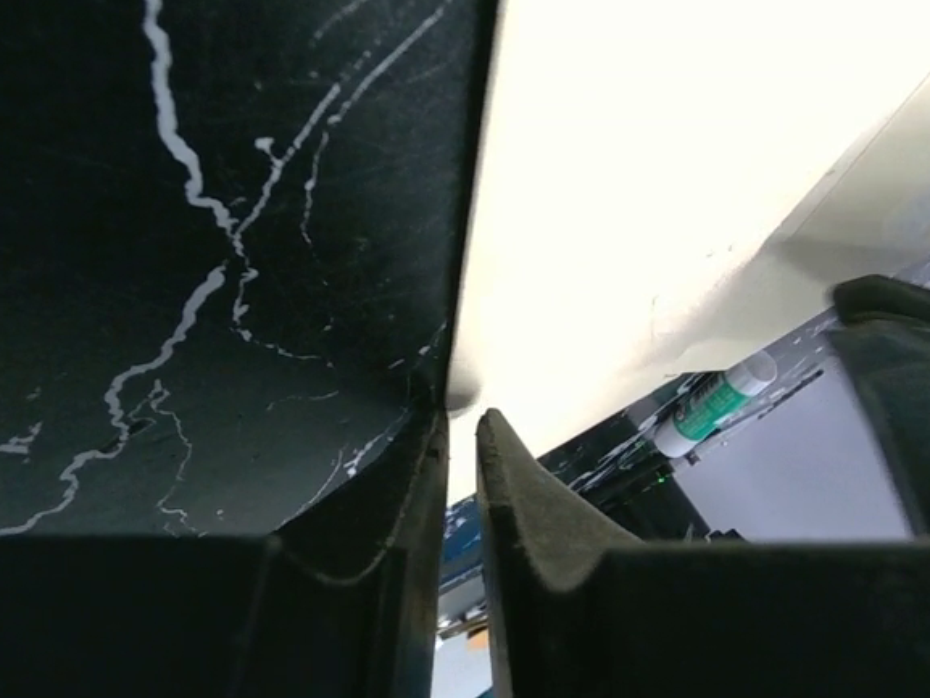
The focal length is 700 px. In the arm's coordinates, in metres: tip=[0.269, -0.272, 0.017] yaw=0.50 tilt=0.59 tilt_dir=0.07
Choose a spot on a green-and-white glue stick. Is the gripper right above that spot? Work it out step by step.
Green-and-white glue stick: at (709, 403)
Going straight down, the gripper lands at: (454, 407)
Error right in the image ≈ 0.134 m
Error up in the image ≈ -0.171 m
Image right, in the arm's axes = (cos(yaw), sin(yaw)) = (cos(0.50), sin(0.50)) = (0.878, 0.479)
Image up, in the arm's axes = (-sin(yaw), cos(yaw)) = (-0.479, 0.878)
Move = error right × image right + error up × image up = 0.134 × (0.878, 0.479) + (-0.171) × (-0.479, 0.878) = (0.200, -0.086) m
New position = tip + move = (0.269, -0.272) + (0.200, -0.086) = (0.469, -0.358) m
Distance to move = √(0.200² + (-0.086)²) = 0.218 m
Lined up (within 0.02 m)? 0.218 ≥ 0.02, so no
